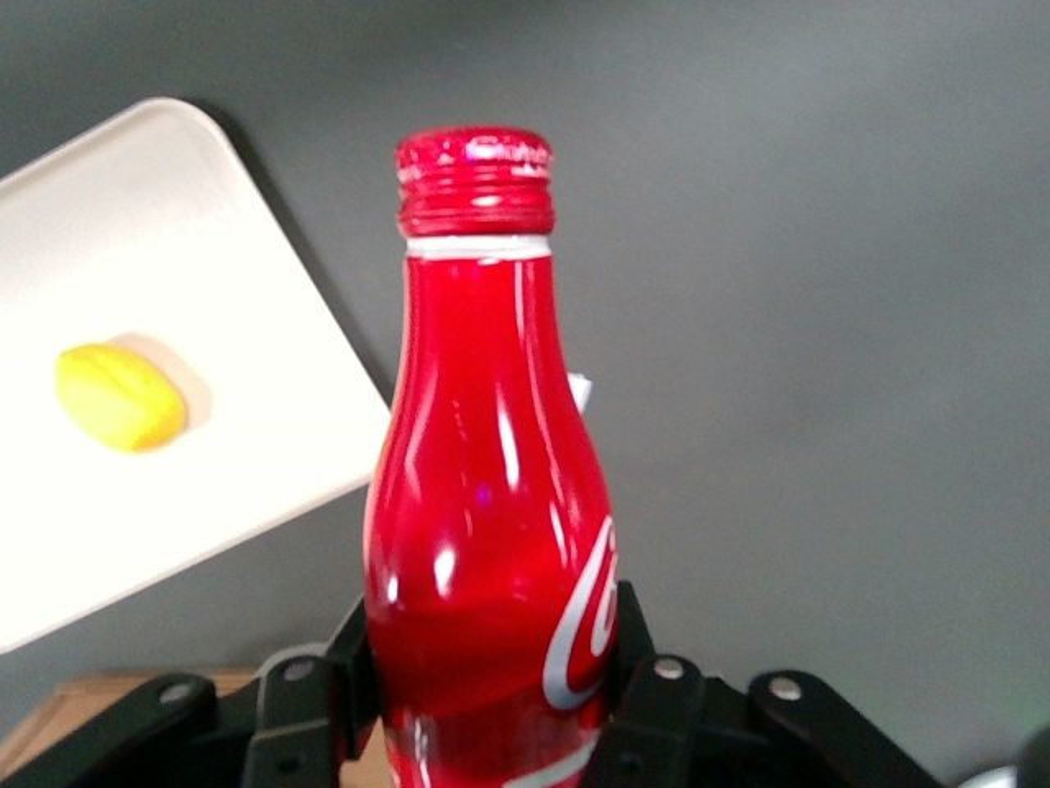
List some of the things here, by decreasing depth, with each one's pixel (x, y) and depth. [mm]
- white tray: [146, 229]; 381 mm
- yellow lemon: [114, 393]; 362 mm

